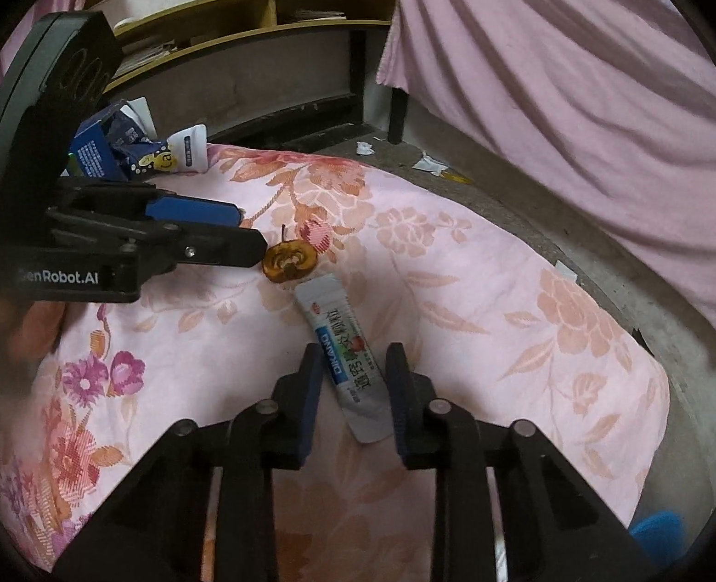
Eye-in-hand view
camera range to the pink floral quilt seen at column 472, row 286 - 126 millimetres
distance between the pink floral quilt seen at column 472, row 286 and the white printed sachet wrapper seen at column 343, row 355 - 68 millimetres
point column 302, row 458 distance from point column 370, row 49 - 1398 millimetres
distance camera to point column 244, row 172 - 179 millimetres
depth reading for the white printed sachet wrapper seen at column 343, row 355 - 112 millimetres
point column 370, row 49 z-depth - 909 millimetres
point column 358, row 295 vs point column 360, row 124 farther - Point column 360, row 124
point column 502, row 272 distance from lens - 128 millimetres
